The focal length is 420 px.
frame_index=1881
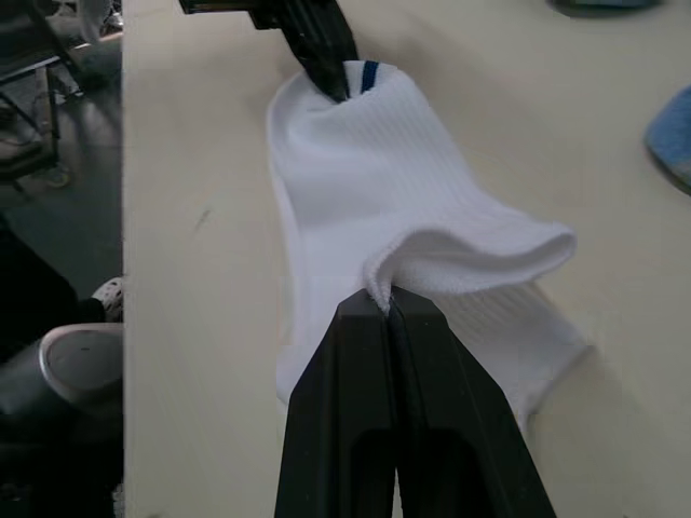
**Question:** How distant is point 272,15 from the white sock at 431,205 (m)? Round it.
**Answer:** 0.16 m

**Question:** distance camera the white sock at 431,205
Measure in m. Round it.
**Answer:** 0.17 m

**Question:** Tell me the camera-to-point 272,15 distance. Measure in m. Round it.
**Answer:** 0.24 m

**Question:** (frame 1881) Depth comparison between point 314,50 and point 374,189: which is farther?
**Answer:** point 314,50

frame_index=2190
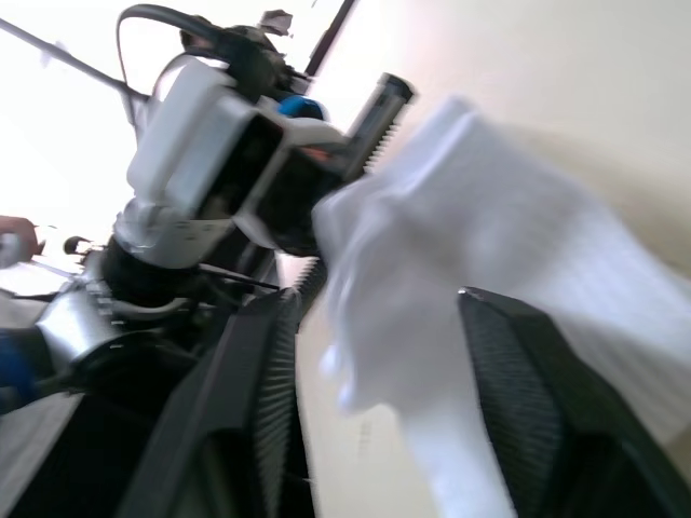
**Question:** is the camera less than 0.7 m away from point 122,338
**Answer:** yes

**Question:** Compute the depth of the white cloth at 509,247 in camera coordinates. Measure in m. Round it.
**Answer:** 0.12 m

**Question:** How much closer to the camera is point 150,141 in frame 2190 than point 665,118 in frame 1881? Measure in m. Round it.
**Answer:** 0.05 m

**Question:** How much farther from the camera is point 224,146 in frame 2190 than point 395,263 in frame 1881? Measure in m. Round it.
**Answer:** 0.04 m

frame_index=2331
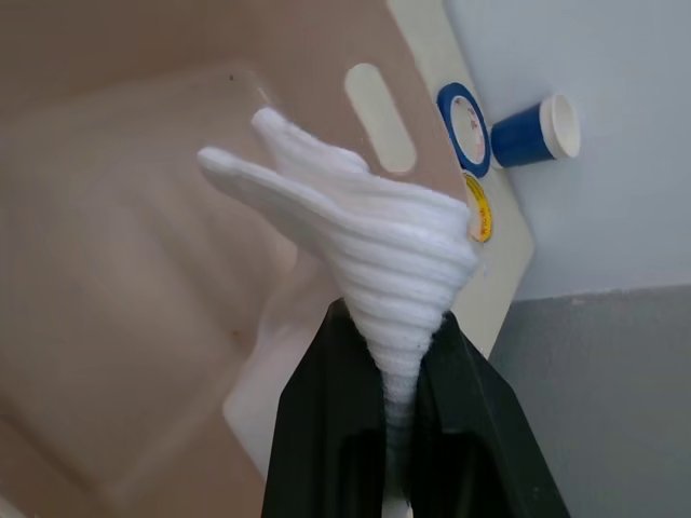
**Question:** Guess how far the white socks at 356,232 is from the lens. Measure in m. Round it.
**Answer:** 0.06 m

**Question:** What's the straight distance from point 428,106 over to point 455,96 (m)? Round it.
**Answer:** 0.28 m

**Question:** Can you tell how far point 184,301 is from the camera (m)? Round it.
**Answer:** 0.21 m

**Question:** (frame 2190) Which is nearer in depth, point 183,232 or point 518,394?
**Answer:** point 518,394

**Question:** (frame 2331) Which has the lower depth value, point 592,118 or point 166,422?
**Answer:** point 166,422

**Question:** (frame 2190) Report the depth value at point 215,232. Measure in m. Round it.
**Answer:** 0.27 m

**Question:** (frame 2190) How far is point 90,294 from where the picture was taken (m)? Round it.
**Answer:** 0.30 m

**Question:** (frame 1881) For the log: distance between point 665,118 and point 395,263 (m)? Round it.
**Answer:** 0.17 m

